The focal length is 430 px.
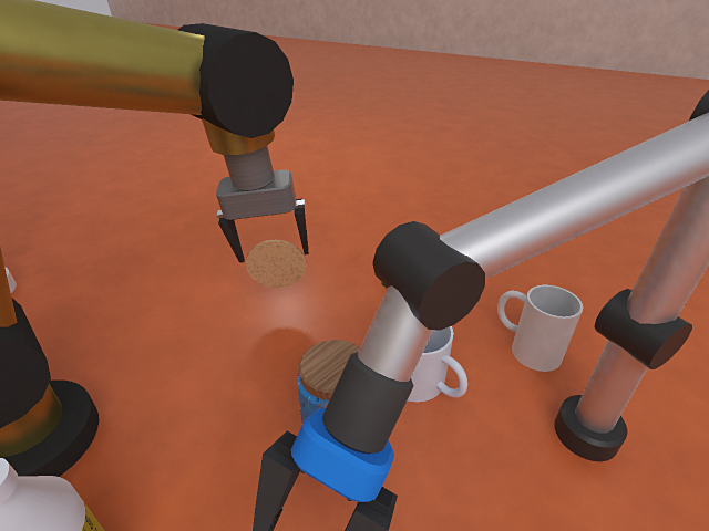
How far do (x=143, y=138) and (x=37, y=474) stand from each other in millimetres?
1157

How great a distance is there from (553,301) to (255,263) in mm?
421

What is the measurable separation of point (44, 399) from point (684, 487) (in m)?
0.68

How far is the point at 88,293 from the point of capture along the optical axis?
71.3 centimetres

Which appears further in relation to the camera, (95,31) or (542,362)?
(542,362)

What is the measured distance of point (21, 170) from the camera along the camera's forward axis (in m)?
1.14

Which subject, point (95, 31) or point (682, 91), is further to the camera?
point (682, 91)

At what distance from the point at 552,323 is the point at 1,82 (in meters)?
0.59

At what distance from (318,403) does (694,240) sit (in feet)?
1.12

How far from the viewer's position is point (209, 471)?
0.46 meters

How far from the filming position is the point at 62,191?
3.395 feet

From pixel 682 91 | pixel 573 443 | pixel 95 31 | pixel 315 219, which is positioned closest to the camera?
pixel 95 31

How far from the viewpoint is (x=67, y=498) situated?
1.002 ft

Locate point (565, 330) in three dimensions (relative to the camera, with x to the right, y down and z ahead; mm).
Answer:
(263, 81, 534)

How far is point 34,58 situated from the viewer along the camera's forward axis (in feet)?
1.05

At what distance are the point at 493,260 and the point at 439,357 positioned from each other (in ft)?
0.83

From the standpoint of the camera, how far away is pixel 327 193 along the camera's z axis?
1.03m

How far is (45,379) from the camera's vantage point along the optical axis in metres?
0.41

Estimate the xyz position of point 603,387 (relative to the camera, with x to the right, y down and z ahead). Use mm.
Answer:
(251, 123, 432)

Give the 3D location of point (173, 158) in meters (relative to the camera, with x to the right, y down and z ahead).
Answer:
(-0.513, -0.303, 1.214)

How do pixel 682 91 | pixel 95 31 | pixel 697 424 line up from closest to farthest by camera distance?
1. pixel 95 31
2. pixel 697 424
3. pixel 682 91

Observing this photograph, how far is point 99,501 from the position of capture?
43.6 cm
